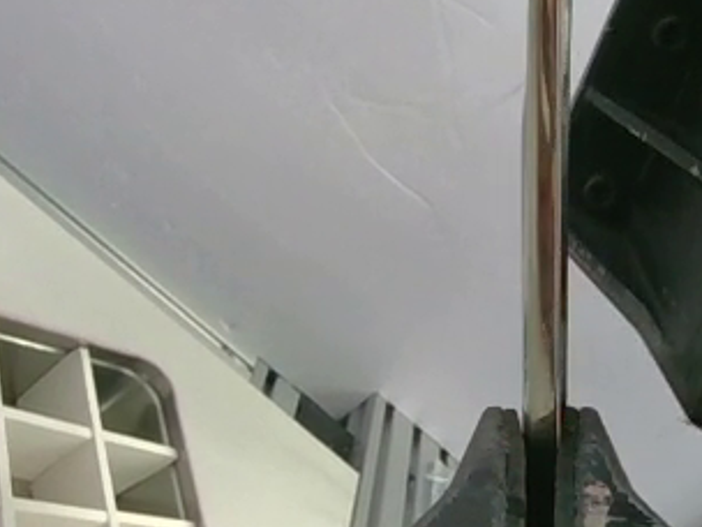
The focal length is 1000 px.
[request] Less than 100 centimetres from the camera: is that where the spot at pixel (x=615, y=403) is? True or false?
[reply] True
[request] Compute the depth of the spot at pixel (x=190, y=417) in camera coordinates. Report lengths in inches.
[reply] Roughly 23.3 inches
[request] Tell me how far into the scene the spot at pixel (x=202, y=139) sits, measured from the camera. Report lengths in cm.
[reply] Roughly 69.2 centimetres
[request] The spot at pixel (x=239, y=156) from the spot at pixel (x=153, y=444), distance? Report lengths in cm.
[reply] Roughly 26.8 centimetres
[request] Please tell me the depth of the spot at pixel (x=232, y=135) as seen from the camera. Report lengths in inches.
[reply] Roughly 27.1 inches
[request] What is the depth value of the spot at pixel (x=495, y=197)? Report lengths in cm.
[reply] Roughly 68.6 centimetres
